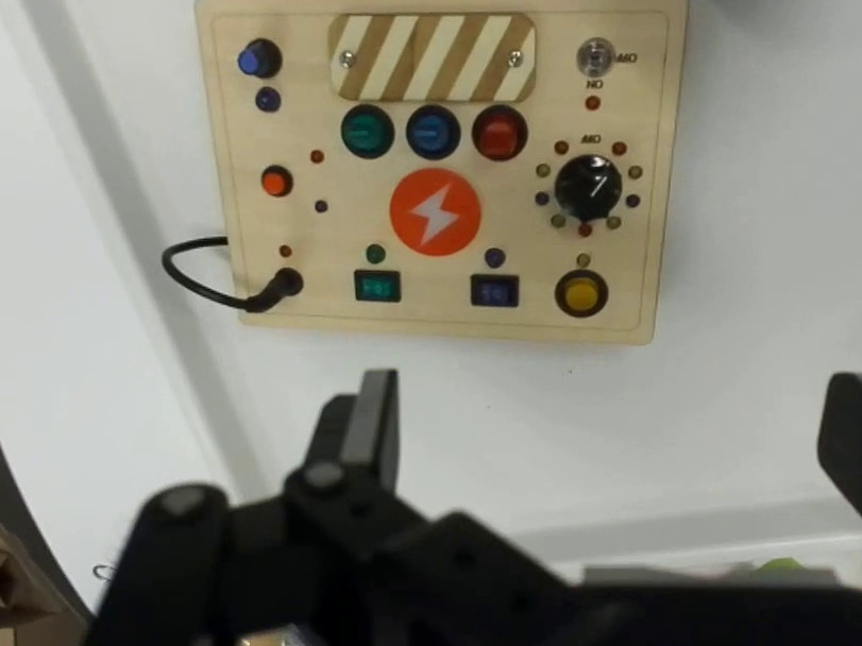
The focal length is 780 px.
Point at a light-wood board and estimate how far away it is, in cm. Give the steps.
Location: (438, 322)
Edges: (213, 143), (670, 168)
Apparent size = √((670 − 213)² + (168 − 143)²) = 458 px
Actual size ≈ 19.4 cm
Distance from the camera = focal length × actual size ÷ apparent size = 780 × 19.4 ÷ 458 = 33.0 cm
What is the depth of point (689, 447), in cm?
39.0
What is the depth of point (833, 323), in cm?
35.2
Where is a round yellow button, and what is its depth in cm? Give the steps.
Location: (581, 293)
Edges: (555, 294), (607, 294)
Apparent size = 607 − 555 = 52 px
Actual size ≈ 2.3 cm
Distance from the camera = focal length × actual size ÷ apparent size = 780 × 2.3 ÷ 52 = 34.5 cm
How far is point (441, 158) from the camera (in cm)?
32.6
